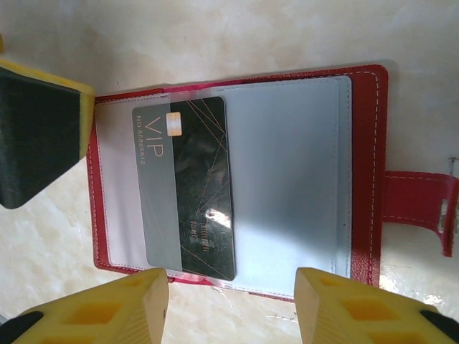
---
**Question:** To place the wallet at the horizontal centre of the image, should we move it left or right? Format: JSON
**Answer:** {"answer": "left"}

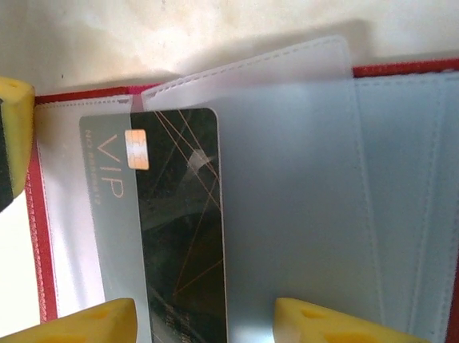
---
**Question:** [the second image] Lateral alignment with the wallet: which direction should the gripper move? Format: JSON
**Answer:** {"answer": "left"}

